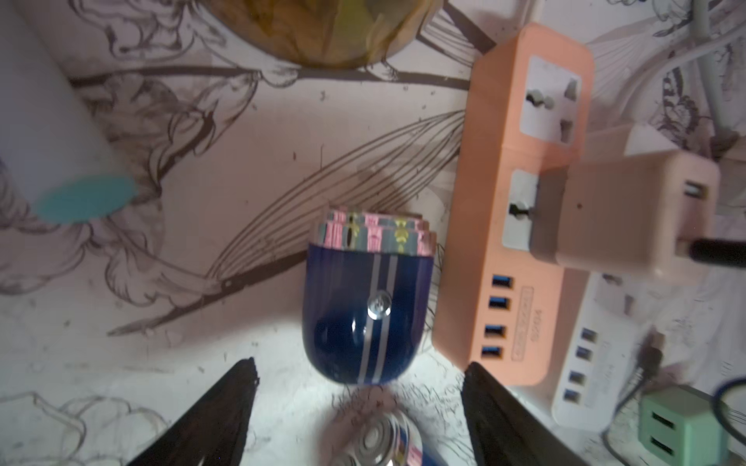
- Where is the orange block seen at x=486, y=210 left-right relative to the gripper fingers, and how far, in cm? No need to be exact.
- 6 cm right
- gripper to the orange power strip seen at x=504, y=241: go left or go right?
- right
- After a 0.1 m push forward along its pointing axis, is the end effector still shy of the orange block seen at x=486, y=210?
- no
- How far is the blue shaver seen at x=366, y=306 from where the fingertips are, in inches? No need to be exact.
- approx. 1 in
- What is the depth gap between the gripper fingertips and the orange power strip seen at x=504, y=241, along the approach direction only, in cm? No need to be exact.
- approx. 4 cm
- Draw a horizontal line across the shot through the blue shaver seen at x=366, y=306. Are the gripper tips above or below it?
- below
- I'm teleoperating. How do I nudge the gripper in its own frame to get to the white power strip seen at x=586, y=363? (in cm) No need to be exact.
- 12 cm right, 4 cm down, 3 cm forward
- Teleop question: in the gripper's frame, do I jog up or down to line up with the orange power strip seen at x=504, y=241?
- up
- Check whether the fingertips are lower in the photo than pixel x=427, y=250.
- yes
